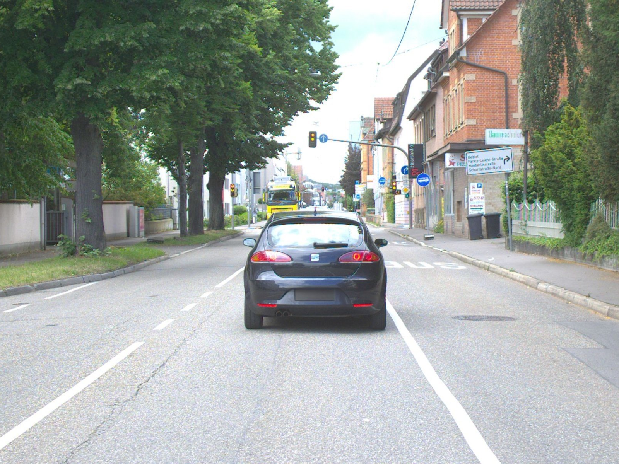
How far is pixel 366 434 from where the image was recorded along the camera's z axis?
8.87 m

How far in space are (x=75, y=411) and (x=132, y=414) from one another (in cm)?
55

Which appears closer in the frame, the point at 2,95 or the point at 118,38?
the point at 118,38

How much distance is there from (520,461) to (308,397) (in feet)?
9.53

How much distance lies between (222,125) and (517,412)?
59.8m

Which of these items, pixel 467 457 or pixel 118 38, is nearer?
pixel 467 457

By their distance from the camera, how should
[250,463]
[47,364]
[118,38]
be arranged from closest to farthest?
[250,463], [47,364], [118,38]

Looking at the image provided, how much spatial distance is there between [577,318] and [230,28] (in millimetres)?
17110

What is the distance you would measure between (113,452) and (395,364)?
497 centimetres

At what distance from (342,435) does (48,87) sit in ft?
93.1

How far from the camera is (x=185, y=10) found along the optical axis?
35.2 metres

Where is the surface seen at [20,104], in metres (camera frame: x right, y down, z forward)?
(-7.38, -3.24, 33.90)

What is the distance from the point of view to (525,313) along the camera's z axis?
1930 centimetres

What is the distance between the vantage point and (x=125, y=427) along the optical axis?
9.56 m

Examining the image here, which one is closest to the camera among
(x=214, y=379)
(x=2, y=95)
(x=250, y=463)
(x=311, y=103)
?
(x=250, y=463)

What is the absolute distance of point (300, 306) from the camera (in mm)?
15077

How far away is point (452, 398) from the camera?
10735 millimetres

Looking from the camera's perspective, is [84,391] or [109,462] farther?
[84,391]

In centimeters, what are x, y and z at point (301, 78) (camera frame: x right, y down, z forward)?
(-39, -811, 7040)

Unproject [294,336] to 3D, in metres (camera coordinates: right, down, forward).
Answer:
(-0.17, 1.21, 15.58)

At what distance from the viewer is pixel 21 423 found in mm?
9695

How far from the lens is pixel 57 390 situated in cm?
1159

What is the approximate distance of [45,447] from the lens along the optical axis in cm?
872
